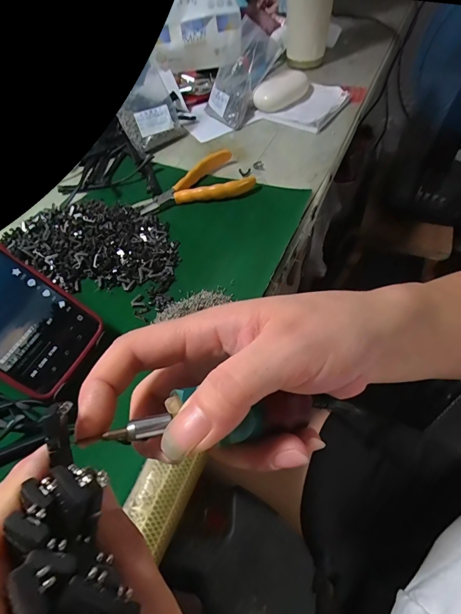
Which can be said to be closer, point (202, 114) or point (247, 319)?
point (247, 319)

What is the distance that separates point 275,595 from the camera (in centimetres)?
84.2

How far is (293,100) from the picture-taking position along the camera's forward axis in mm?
565

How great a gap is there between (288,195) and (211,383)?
13.24 inches

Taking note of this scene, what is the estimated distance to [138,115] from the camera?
0.474m

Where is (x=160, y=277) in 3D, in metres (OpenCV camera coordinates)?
(-0.070, -0.030, 0.352)

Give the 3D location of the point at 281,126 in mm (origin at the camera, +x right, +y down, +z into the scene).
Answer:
(73, -262, 507)

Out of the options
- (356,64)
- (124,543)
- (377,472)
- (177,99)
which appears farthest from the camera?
(356,64)

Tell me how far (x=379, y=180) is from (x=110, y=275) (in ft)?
2.907

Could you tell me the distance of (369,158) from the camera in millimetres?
1001

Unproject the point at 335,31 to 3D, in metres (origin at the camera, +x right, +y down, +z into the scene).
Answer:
(0.197, -0.515, 0.653)

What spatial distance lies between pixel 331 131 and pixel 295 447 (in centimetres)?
48.7

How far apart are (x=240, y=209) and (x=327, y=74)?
0.402 meters

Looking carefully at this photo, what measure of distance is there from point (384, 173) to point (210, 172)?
0.758 meters

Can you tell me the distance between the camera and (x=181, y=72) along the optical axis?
60.2 cm

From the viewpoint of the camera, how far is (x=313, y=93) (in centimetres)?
53.6

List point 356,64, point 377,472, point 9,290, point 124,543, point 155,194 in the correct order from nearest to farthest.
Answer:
point 124,543
point 9,290
point 377,472
point 155,194
point 356,64

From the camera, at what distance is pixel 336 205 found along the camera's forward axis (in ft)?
2.875

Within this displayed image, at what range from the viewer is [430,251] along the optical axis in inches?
33.33

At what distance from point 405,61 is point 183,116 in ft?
1.588

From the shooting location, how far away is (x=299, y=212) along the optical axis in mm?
388

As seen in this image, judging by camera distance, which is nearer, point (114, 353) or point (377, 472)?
point (114, 353)

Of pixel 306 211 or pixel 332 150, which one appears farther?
pixel 332 150
